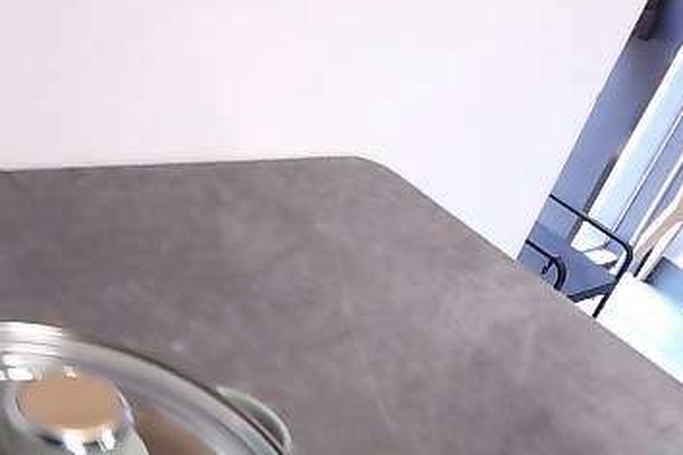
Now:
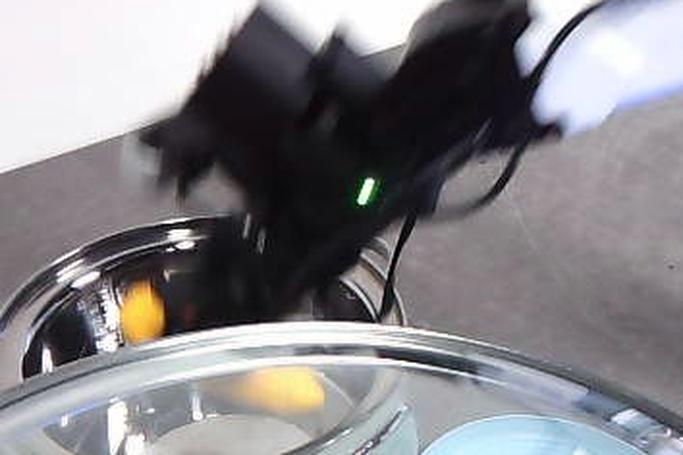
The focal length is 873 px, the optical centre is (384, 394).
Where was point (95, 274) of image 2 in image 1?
out of view
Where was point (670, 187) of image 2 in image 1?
[516, 387]
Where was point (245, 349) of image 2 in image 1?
moved
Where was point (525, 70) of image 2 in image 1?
moved
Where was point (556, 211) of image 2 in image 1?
[411, 389]
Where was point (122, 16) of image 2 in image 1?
out of view
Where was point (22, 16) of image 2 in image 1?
out of view
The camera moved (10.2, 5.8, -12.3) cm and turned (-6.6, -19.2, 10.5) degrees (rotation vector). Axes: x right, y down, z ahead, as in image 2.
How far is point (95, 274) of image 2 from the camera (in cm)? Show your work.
In image 1: out of view, so can't triangulate
Depth ≈ 56.3 cm
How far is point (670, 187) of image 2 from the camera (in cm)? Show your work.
In image 1: (516, 387)
Lens distortion: small
Without the rotation = (516, 387) rotated by (6.6, 19.2, -10.5) degrees = (832, 222)
Shift in x = 832 - 670 = 162 px
Pixels from centre = 832 - 384 = 448 px
Depth = (focal length * move right - pixels from centre * move ahead) / shift = (873 * 10.2 - 448 * (-12.3)) / 162 = (8904.6 - (-5510.4)) / 162 = 14415 / 162 = 89.0 cm
